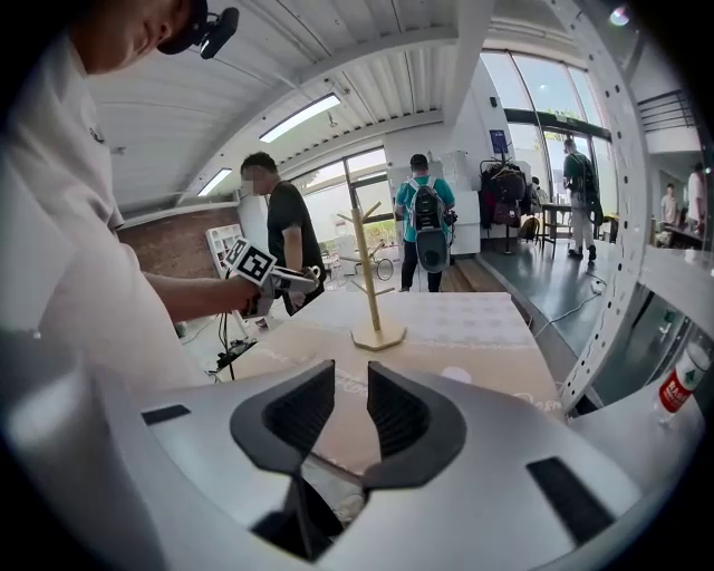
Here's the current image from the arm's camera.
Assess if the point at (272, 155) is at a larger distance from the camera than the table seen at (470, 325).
yes
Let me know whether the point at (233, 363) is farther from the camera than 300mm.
yes
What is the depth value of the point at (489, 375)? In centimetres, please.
26cm
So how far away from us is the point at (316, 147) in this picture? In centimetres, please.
308cm
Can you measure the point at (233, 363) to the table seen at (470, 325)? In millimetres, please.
712mm
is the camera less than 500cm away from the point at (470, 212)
yes
